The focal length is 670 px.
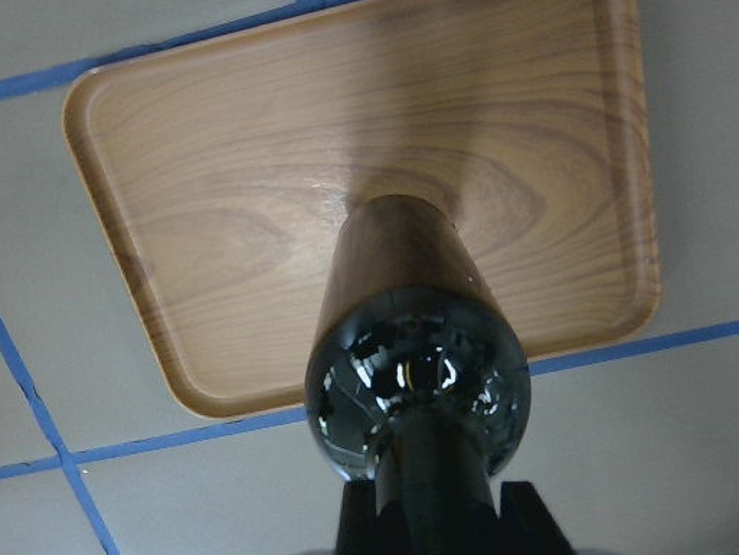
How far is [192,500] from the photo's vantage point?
474 millimetres

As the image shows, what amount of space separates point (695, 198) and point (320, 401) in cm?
28.2

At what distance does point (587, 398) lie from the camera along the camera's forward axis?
43.4 cm

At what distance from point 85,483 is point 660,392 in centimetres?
39.6

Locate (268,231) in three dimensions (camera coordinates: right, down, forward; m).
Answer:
(-0.059, -0.027, 0.394)

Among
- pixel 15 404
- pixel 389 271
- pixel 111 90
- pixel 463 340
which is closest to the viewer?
pixel 463 340

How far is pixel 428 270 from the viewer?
0.232 metres

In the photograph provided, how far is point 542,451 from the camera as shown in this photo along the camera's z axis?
1.478ft

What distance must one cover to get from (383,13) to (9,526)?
0.437 m

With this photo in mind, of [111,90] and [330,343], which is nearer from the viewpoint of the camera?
[330,343]

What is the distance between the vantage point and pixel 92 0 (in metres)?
0.351

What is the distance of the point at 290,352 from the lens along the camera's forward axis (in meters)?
0.425

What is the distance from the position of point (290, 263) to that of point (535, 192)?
0.490 ft

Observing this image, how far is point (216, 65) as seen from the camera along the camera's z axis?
36.0cm

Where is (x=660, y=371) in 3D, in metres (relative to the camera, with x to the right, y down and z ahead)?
(0.187, 0.060, 0.424)

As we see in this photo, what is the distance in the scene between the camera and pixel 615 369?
1.394ft

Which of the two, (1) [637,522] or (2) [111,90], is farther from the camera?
(1) [637,522]

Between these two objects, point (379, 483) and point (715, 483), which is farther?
point (715, 483)

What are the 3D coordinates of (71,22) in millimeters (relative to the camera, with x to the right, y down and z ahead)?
(-156, -134, 355)

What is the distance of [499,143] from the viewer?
371 mm

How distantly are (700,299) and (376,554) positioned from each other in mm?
345

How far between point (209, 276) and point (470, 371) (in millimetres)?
249

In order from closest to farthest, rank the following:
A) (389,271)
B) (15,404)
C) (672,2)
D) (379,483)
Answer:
1. (379,483)
2. (389,271)
3. (672,2)
4. (15,404)
